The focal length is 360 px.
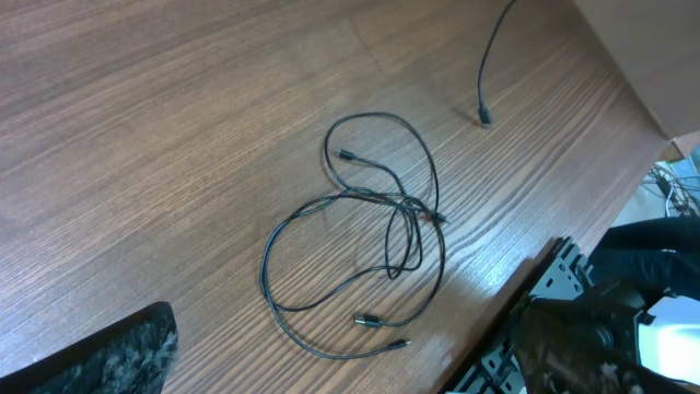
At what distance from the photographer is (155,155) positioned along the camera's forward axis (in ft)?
1.21

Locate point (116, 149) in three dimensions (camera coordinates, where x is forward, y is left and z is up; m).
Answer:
(0.357, 0.238, 0.049)

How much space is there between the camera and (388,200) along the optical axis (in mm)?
453

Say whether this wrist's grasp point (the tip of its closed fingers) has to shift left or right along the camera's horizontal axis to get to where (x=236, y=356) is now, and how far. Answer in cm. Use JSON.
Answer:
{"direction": "left", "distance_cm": 11.4}

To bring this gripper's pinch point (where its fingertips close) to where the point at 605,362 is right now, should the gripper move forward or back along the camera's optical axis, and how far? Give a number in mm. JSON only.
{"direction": "back", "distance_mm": 30}

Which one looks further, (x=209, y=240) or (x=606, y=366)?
(x=209, y=240)

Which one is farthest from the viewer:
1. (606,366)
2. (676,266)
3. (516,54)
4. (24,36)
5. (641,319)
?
(676,266)

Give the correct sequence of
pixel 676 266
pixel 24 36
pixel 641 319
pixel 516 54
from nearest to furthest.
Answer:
pixel 641 319
pixel 24 36
pixel 516 54
pixel 676 266

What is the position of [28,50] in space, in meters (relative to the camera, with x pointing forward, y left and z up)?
(0.349, 0.320, 0.146)

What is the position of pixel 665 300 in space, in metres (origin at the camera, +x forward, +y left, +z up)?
(0.331, -0.298, -0.097)

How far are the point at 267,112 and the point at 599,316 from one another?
1.366 ft

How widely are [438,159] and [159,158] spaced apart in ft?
1.14

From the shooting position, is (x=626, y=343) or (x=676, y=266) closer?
(x=626, y=343)

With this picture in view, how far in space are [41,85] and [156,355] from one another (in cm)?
39.5

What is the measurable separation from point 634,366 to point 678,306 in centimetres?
36.3

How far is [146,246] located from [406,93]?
0.37m

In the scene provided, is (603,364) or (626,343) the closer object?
(603,364)

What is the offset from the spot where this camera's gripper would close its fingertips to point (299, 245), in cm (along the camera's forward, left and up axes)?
(30.6, 5.7, -2.1)

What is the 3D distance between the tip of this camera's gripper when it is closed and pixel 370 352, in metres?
0.34

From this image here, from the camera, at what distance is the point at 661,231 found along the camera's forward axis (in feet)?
4.17

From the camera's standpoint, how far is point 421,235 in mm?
458

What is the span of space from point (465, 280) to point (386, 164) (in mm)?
185

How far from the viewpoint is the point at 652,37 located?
0.64 meters

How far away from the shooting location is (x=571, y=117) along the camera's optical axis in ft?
2.02

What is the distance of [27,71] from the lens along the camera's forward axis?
34.5 centimetres

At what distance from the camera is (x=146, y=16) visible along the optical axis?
0.40 m

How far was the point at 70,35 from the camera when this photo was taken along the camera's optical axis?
365 mm
